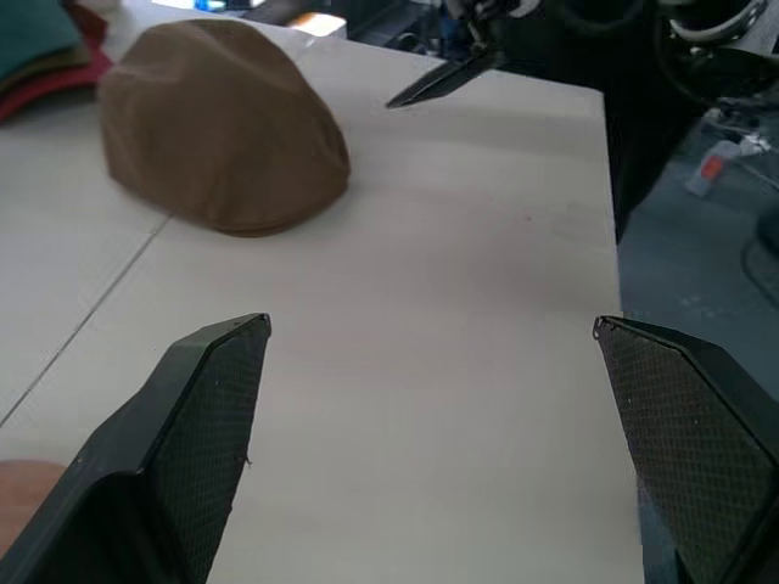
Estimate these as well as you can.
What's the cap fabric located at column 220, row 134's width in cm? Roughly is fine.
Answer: 22 centimetres
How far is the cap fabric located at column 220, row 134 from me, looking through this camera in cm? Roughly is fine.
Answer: 39 centimetres
